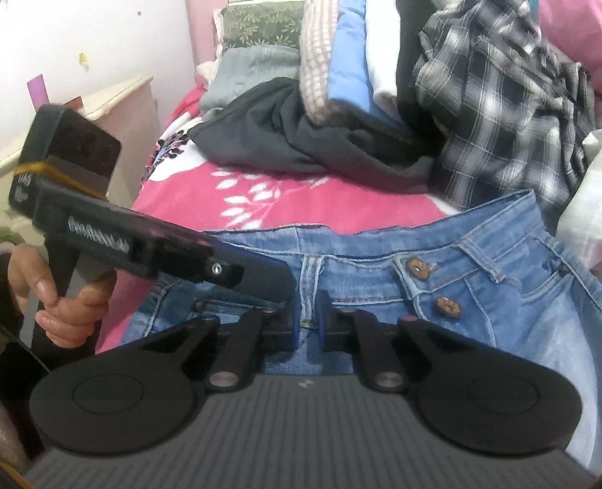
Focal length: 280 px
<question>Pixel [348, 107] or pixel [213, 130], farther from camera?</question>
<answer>Pixel [213, 130].</answer>
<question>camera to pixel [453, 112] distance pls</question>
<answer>About 20.3 cm.</answer>
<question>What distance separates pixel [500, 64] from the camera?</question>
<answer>About 18.1 cm.</answer>
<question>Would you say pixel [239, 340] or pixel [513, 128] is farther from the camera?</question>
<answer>Pixel [513, 128].</answer>
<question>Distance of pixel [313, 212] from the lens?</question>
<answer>About 24.3 cm.</answer>
